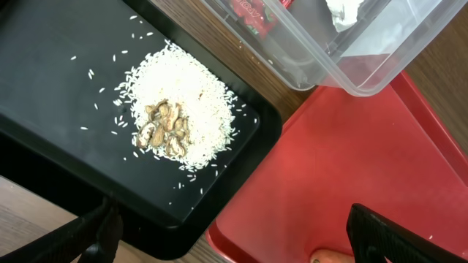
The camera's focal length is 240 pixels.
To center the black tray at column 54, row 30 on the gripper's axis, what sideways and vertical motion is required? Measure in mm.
Move the gripper 162 mm to the left and 62 mm up.
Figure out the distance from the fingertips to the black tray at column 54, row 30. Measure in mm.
The fingertips are 235 mm from the black tray.
